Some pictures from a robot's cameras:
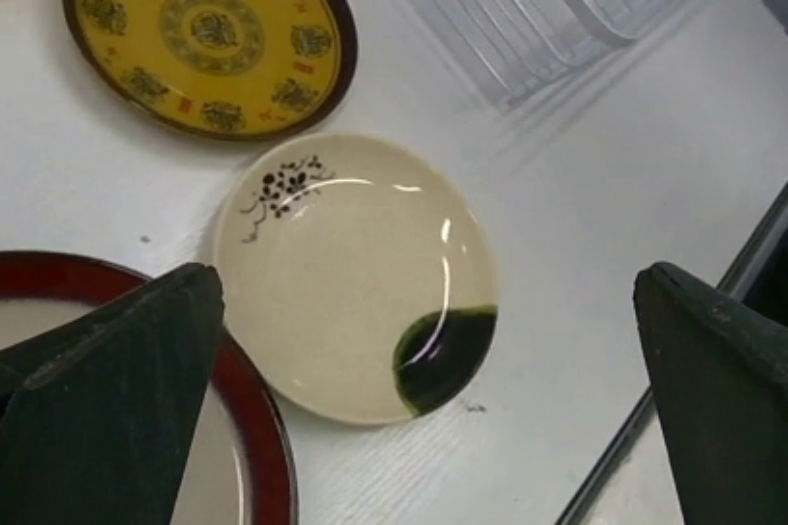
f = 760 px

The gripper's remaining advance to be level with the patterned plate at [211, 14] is 24.6 cm.
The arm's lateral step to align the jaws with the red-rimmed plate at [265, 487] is 7.3 cm left.
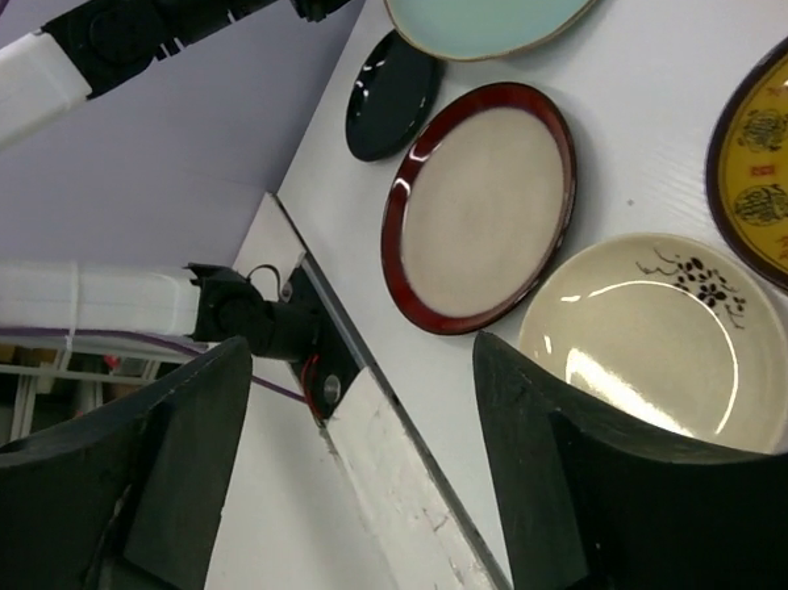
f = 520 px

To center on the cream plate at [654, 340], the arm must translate right.
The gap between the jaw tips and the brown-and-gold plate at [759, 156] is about 24.2 cm.
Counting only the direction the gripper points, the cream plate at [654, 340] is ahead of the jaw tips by 7.6 cm.
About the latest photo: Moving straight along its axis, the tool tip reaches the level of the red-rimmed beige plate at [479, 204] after 23.7 cm.
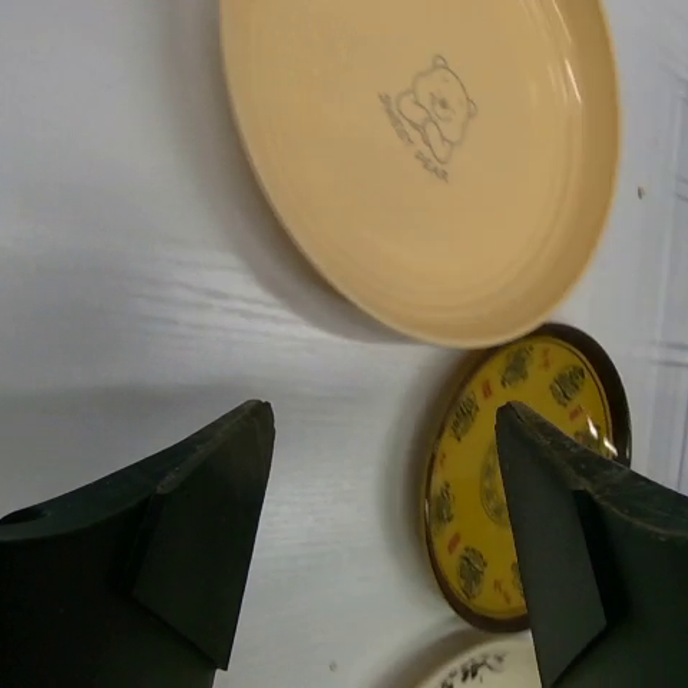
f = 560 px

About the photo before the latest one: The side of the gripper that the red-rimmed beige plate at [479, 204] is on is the right.
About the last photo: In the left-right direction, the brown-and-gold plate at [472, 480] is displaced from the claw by 3.6 cm right.
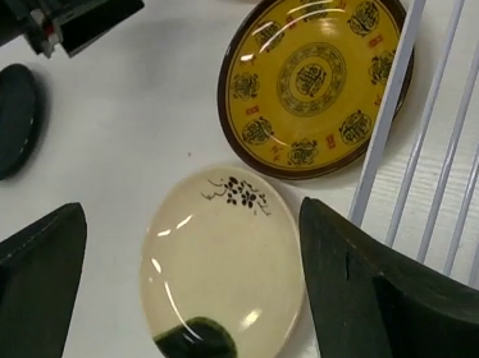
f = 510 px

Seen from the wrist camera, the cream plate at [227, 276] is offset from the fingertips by 1.8 cm right.
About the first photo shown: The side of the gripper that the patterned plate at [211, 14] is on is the left.
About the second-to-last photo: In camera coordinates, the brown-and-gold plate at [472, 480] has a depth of 26.1 cm.
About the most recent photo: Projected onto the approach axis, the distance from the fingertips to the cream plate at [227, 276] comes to 8.2 cm.
